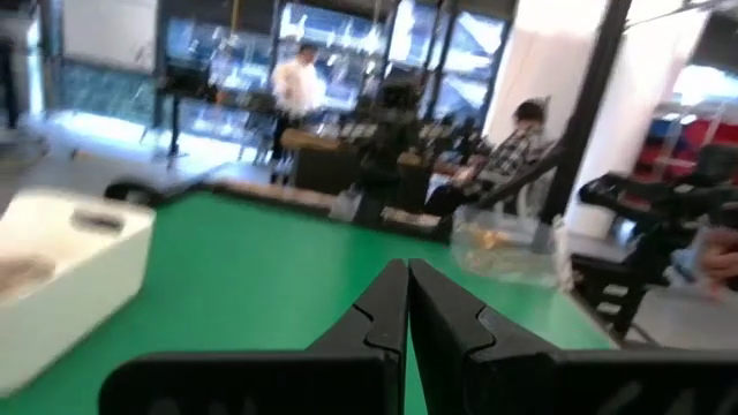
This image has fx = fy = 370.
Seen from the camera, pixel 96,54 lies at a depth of 452.4 cm.
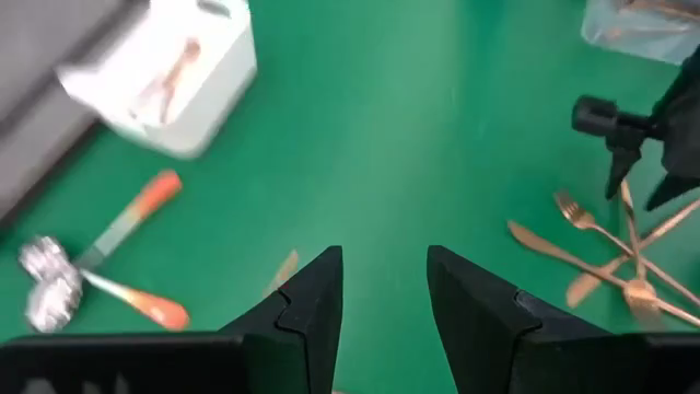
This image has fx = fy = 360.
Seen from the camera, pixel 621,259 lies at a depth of 38.0 cm.
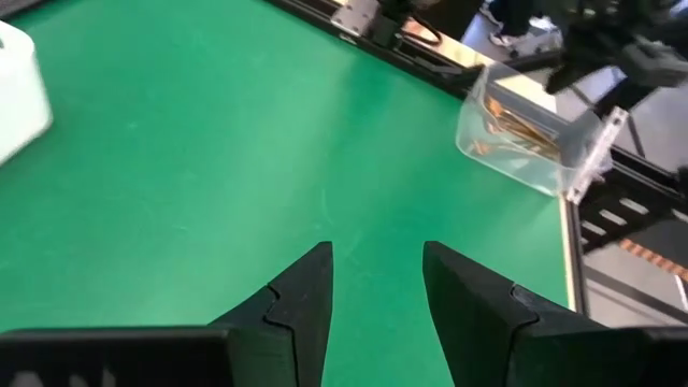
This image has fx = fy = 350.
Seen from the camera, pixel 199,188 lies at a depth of 34.9 cm.
